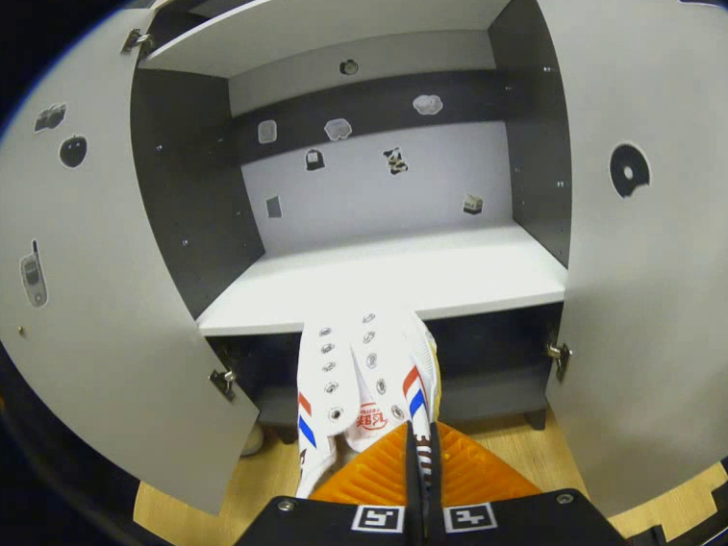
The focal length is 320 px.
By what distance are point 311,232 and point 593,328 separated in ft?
1.692

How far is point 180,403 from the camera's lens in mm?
305

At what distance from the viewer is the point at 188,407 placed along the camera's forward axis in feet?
1.035

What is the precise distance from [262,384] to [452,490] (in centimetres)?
51.4

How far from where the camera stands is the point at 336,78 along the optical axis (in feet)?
1.455

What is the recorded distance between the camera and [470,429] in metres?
0.463

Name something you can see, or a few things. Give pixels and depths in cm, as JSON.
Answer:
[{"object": "white shoe", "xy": [364, 379], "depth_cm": 18.0}]

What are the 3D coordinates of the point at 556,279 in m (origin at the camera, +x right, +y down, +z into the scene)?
(0.222, 0.007, 0.304)

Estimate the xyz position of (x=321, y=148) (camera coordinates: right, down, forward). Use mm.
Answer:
(-85, -255, 514)

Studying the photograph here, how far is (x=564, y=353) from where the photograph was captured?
0.964 feet

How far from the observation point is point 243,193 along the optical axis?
1.832ft

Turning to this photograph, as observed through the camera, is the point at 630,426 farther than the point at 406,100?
No

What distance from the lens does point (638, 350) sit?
0.151 m

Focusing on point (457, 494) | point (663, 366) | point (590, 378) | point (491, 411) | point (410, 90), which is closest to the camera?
point (457, 494)

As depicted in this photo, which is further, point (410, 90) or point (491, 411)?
point (410, 90)

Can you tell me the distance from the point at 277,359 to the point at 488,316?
434mm

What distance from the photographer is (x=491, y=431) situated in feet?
1.460

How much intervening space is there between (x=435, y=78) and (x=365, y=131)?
166 mm
